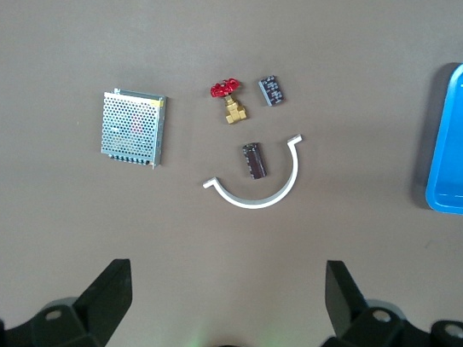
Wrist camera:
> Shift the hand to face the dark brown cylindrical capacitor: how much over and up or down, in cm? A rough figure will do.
Adjust 1 cm right and 3 cm up.
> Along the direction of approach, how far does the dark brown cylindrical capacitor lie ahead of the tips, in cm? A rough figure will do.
Something like 43 cm.
